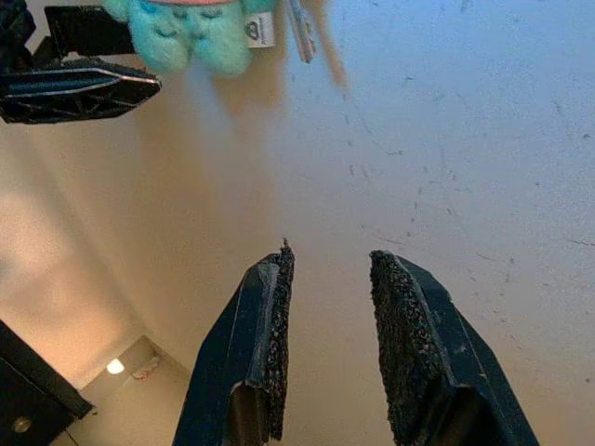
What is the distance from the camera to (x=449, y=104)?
0.680 ft

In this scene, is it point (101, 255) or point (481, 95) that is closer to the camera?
point (481, 95)

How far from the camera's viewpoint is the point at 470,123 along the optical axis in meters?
0.206

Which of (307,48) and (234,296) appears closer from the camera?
(234,296)

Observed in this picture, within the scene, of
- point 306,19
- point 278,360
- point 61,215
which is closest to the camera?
point 278,360

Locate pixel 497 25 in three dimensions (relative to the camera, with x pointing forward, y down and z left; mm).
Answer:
(173, -89, -92)

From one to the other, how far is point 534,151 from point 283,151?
179 mm

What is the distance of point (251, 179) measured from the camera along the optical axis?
359 millimetres

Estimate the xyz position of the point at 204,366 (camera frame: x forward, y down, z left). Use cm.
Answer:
(7.1, 2.8, 1.8)

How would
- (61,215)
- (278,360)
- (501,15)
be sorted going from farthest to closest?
(61,215), (501,15), (278,360)

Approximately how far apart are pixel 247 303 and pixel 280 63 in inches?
8.43

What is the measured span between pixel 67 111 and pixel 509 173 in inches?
9.46

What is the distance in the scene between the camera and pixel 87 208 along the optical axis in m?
0.790

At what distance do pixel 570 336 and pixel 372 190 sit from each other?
16.1 cm

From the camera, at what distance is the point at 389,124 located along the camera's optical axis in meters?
0.237

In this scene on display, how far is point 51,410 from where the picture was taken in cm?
86.4

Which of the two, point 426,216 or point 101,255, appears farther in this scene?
point 101,255

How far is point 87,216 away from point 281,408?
867 mm

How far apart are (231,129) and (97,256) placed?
706 millimetres

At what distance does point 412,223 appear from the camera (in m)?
0.272

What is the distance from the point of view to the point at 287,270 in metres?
0.097

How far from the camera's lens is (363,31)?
0.697 feet

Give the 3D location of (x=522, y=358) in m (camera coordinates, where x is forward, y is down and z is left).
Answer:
(0.280, 0.104, -0.168)
